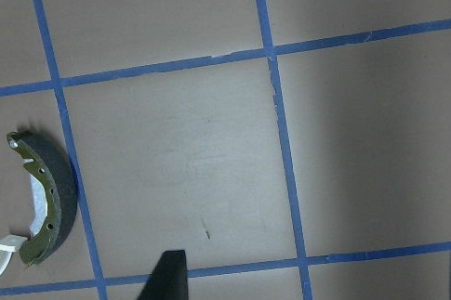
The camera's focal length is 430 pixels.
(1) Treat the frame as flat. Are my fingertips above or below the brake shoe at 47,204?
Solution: Below.
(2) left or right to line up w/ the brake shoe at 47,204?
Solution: Left.
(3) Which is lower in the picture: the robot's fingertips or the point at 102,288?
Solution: The point at 102,288.
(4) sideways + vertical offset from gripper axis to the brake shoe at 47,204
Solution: Left by 10.9 inches / down by 3.6 inches.
